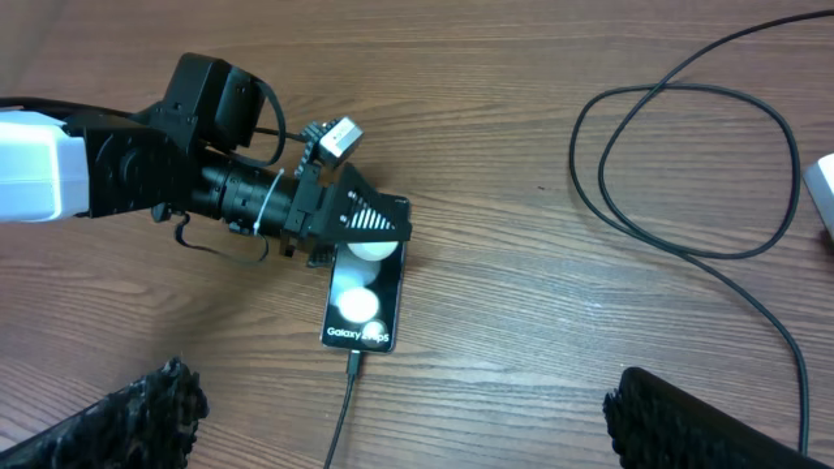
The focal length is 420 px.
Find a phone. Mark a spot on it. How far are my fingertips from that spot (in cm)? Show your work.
Where the fingertips would meet: at (412, 388), depth ~ 9.5 cm
Phone: at (366, 280), depth ~ 42.6 cm
Forward = object depth - fingertip depth = 42.6 - 9.5 = 33.1 cm
Right of the fingertips ~ -4.6 cm
Down from the fingertips ~ 1.3 cm
Total distance = sqrt(forward**2 + right**2 + down**2) = sqrt(33.1**2 + (-4.6)**2 + 1.3**2) = 33.4 cm
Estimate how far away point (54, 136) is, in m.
0.236
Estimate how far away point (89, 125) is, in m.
0.256
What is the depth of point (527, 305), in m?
0.399
